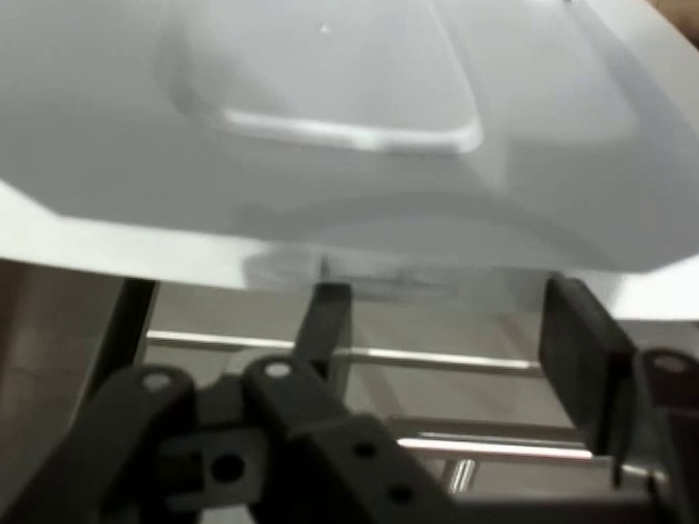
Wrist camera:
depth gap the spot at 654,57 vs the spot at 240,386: 176 mm
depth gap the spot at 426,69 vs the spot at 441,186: 57 mm
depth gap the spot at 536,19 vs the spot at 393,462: 249 mm
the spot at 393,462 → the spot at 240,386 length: 41 mm
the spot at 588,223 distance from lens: 223 mm
